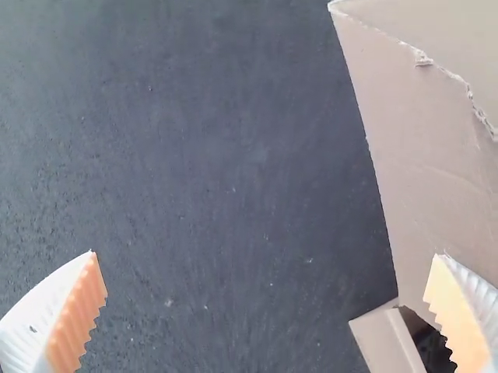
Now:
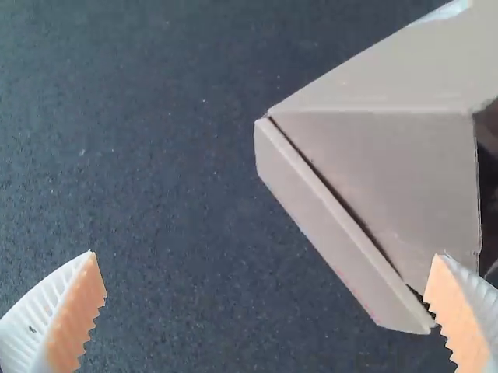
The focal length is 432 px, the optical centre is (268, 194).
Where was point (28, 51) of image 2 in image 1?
[90, 153]
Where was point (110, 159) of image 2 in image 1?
[202, 317]
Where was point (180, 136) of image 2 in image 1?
[284, 302]
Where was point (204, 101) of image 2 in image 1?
[310, 264]
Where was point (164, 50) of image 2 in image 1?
[264, 193]
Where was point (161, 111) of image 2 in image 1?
[262, 270]
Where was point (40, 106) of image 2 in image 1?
[111, 233]
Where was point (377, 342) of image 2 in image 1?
out of view
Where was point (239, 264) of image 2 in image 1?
out of view
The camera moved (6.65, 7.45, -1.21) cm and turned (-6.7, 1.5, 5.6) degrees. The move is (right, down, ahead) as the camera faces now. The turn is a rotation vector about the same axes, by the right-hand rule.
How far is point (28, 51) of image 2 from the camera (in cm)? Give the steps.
Match in image 1: (90, 153)
Lens distortion: too large to triangulate
Depth by eye ~ 30.0 cm
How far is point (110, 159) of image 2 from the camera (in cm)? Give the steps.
Match in image 1: (202, 317)
Lens distortion: too large to triangulate
Depth by eye ~ 27.5 cm
